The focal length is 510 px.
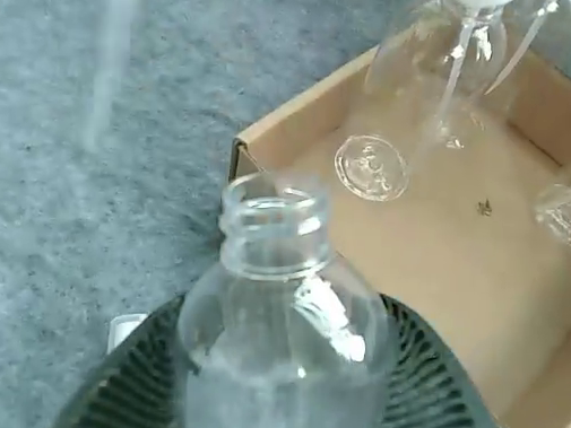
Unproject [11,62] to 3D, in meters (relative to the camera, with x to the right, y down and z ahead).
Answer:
(-0.125, -0.069, 0.239)

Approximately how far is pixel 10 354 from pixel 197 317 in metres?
0.10

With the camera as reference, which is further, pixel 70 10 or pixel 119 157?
pixel 70 10

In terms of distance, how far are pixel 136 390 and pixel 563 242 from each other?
8.76 inches

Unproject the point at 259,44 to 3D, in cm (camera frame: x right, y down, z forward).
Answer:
(-1.4, -9.0, 27.0)

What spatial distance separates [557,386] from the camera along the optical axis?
18.7 cm

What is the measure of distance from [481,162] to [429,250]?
63 millimetres

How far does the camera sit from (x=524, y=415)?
0.614 feet

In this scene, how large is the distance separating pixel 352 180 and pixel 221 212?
0.06 m

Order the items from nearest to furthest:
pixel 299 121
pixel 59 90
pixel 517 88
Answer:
pixel 299 121 → pixel 59 90 → pixel 517 88

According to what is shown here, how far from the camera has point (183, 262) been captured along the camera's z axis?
0.21 m

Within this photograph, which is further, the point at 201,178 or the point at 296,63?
the point at 296,63

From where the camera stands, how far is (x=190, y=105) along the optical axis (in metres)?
0.24

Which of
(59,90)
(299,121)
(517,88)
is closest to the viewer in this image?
(299,121)

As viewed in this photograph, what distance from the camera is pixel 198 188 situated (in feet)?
0.73

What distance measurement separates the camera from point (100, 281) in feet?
0.65

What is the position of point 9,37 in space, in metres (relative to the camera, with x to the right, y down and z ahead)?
(-0.130, -0.083, 0.245)

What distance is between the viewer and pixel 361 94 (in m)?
0.24

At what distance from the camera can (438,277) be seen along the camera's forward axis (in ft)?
0.73

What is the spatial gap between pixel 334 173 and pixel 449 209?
0.06m

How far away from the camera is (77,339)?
187mm

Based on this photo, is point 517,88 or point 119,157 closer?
point 119,157

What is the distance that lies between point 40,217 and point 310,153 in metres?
0.12
